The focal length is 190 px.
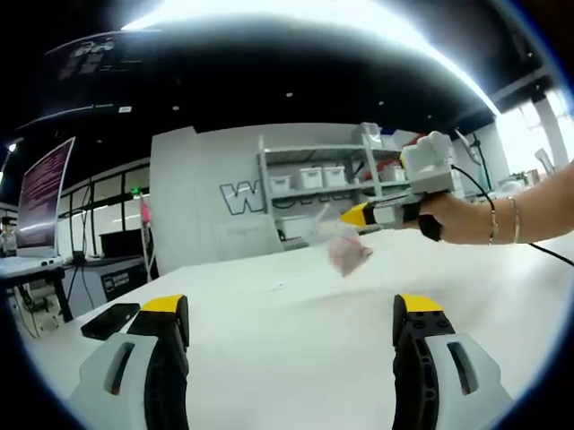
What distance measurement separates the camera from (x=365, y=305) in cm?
24.6

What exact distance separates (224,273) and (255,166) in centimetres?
234.7

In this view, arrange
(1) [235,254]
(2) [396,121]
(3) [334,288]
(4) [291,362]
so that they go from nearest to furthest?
(4) [291,362], (3) [334,288], (1) [235,254], (2) [396,121]

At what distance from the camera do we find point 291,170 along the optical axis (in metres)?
2.802

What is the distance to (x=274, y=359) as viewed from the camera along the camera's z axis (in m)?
0.156

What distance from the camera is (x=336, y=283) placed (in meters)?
0.381

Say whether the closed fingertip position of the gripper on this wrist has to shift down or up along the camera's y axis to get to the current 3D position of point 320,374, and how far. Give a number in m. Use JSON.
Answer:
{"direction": "down", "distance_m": 0.093}

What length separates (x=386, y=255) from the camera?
516mm

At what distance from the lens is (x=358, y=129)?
108.42 inches

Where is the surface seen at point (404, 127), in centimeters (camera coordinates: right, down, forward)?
(261.7, -198.3, 346.7)

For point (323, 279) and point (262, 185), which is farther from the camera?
point (262, 185)

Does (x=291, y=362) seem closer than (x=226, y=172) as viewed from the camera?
Yes

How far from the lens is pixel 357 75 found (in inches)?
77.36

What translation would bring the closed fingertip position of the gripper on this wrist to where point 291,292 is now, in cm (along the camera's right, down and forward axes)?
(0.7, 11.3, 24.9)

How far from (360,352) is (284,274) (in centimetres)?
40.3

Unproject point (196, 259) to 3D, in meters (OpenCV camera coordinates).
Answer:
(-1.244, 0.605, 2.289)

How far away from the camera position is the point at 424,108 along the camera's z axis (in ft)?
8.724

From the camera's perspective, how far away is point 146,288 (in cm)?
46.1

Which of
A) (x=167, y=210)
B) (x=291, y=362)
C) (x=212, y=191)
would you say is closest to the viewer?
(x=291, y=362)

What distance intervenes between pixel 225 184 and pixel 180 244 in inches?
42.24

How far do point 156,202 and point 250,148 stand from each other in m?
1.643

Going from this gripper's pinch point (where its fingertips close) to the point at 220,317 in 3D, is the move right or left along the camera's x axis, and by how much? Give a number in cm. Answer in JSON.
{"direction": "left", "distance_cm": 11.6}

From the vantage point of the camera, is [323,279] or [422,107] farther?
[422,107]

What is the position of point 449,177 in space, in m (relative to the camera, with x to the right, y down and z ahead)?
(0.197, -0.045, 0.170)

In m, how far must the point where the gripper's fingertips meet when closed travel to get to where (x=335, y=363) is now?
0.104

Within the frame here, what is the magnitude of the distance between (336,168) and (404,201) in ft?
7.329

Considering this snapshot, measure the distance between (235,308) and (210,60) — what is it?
226.6 cm
